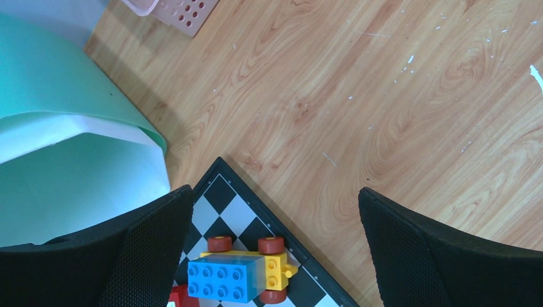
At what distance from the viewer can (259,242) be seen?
0.921 ft

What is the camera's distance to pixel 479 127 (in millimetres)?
252

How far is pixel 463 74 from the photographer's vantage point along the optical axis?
26.1 centimetres

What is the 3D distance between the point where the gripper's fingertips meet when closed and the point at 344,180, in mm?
165

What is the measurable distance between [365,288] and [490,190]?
148 millimetres

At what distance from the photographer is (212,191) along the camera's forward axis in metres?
0.338

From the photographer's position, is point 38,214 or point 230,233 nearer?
point 230,233

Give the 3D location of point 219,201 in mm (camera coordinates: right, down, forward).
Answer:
(-68, 54, 333)

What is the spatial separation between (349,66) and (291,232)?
198 millimetres

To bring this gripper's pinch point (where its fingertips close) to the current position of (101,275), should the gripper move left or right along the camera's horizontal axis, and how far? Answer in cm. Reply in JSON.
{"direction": "left", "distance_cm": 4.5}

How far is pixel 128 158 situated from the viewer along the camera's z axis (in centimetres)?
41.7

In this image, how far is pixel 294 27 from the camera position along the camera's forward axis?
0.337m

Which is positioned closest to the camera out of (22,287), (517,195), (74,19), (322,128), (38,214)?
(22,287)

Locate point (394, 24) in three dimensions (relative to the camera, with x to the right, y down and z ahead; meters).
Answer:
(0.125, -0.140, 0.291)

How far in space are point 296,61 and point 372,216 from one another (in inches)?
9.92

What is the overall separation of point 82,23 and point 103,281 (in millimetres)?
573

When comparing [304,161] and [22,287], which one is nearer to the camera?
[22,287]

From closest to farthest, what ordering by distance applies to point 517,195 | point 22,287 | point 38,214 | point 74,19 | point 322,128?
point 22,287 < point 517,195 < point 322,128 < point 38,214 < point 74,19

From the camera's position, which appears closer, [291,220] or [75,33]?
[291,220]

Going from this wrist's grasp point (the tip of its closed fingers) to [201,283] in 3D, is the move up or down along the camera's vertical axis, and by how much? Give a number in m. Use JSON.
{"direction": "down", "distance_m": 0.098}

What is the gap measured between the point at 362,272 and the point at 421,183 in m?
0.107

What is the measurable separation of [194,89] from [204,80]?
0.067 feet

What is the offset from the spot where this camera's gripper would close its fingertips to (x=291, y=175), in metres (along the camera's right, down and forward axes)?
(0.018, 0.004, 0.172)

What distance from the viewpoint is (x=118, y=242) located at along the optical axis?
79mm

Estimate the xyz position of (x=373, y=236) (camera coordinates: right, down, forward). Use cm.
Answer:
(4.4, 3.7, 12.6)

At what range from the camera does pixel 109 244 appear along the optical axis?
0.075 metres

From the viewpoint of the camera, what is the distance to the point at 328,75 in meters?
0.314
